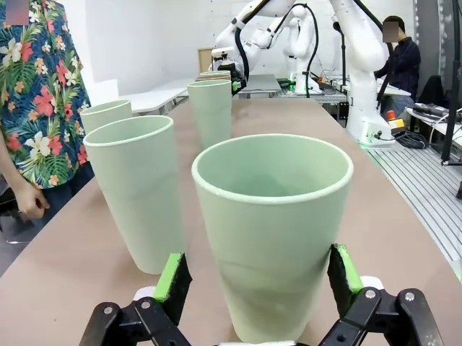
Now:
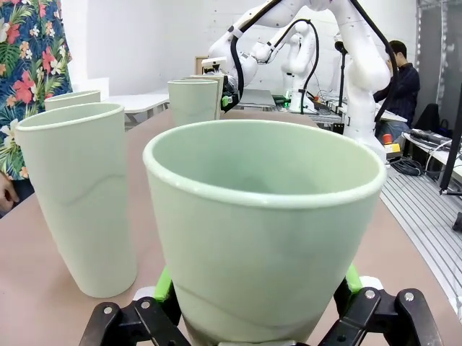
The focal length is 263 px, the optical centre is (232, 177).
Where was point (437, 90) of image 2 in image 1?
[439, 61]
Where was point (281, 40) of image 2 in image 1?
[280, 25]
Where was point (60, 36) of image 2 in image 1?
[70, 48]
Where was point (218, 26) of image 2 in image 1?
[216, 16]
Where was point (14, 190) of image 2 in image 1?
[45, 198]
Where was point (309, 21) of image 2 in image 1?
[305, 5]
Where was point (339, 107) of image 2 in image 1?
[343, 86]
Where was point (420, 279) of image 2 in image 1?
[418, 239]
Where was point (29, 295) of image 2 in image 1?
[95, 283]
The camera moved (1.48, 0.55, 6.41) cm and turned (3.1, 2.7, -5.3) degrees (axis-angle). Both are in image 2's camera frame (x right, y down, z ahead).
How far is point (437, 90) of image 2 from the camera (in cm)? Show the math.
In image 1: (439, 61)
Lens distortion: too large to triangulate
Estimated depth ~ 254.9 cm
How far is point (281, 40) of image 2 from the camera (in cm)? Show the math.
In image 1: (280, 25)
Lens distortion: too large to triangulate
Estimated depth ~ 186.3 cm
